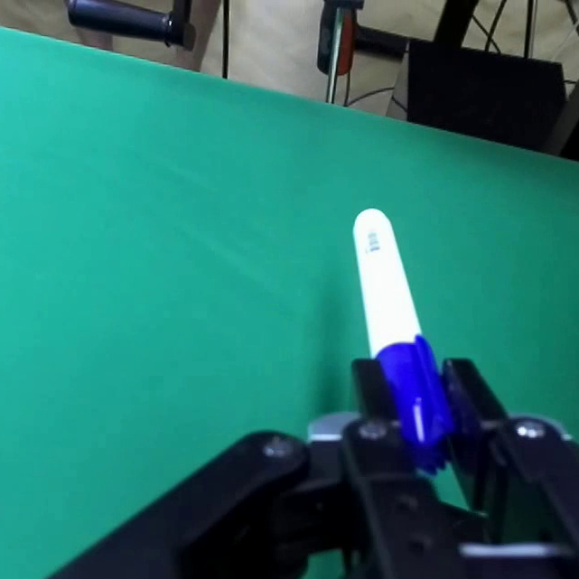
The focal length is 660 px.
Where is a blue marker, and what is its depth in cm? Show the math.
Pixel: (399, 349)
Opposite edges: (371, 349), (420, 333)
Size in pixels = √((420 − 371)² + (349 − 333)²) = 52 px
Actual size ≈ 1.4 cm
Distance = focal length × actual size / size in pixels = 660 × 1.4 / 52 = 17.8 cm
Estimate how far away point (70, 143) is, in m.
0.368
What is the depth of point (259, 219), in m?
0.351
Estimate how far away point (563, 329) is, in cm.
33.1
